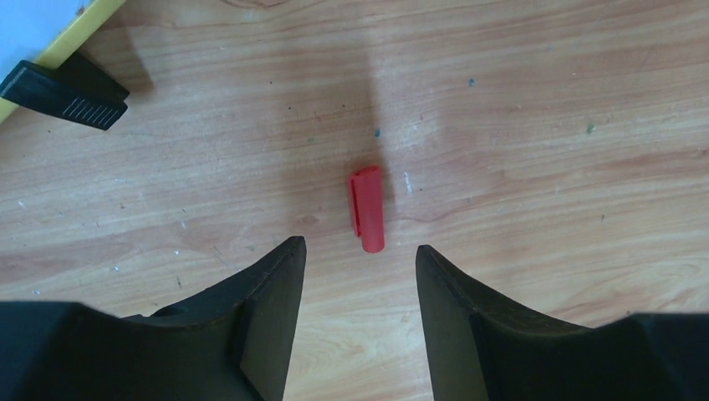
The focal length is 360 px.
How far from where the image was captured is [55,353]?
0.033 meters

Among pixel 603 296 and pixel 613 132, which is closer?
pixel 613 132

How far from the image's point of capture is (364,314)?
0.200 meters

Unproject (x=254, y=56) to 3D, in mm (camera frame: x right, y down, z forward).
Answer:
(-41, -57, 139)

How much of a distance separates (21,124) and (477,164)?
190mm

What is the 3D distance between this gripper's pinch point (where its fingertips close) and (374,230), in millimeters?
22

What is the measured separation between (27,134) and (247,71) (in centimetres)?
9.0

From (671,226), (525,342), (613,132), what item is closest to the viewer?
(525,342)

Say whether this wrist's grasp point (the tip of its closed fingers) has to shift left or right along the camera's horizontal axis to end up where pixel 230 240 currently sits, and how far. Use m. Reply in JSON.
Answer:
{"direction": "left", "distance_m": 0.061}

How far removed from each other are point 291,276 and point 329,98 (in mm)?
75

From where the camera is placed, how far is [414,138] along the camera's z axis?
0.530 feet

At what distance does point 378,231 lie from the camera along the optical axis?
170mm

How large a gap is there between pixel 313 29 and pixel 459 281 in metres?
0.107

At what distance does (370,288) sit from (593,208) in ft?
0.413

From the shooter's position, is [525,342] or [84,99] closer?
[525,342]

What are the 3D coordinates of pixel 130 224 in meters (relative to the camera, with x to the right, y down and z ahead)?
(-0.104, 0.009, 0.161)

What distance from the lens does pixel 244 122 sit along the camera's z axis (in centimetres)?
14.9

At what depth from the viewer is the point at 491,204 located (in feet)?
0.595

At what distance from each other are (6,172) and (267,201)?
104mm

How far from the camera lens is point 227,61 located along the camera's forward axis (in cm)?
13.9

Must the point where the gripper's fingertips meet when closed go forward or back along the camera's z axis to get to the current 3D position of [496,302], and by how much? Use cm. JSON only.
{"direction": "back", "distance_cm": 6.5}

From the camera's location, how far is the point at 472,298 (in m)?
0.087

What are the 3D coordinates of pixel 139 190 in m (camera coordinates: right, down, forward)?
(-0.096, -0.006, 0.155)

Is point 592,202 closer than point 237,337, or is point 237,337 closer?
point 237,337

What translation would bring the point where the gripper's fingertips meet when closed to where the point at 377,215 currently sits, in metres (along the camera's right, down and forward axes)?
(0.008, -0.013, 0.018)

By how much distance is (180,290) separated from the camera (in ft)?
0.587

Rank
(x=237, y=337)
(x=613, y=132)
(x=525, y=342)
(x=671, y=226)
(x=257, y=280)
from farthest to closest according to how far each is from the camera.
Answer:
(x=671, y=226), (x=613, y=132), (x=257, y=280), (x=237, y=337), (x=525, y=342)
